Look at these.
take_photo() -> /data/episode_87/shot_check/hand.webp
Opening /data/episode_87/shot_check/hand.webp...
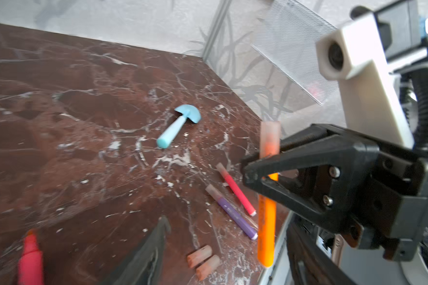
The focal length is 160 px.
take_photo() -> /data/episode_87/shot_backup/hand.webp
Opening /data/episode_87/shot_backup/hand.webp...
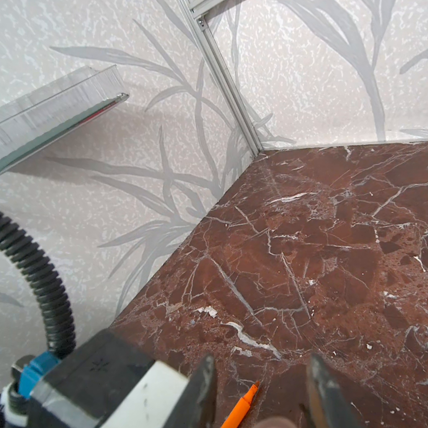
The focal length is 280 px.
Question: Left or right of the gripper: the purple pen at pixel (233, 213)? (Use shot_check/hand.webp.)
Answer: I'd say right.

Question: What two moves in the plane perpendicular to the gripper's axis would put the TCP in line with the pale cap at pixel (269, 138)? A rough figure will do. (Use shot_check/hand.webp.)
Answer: That's 4 cm right and 3 cm up.

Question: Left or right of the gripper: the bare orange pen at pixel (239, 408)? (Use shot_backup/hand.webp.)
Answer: Left.

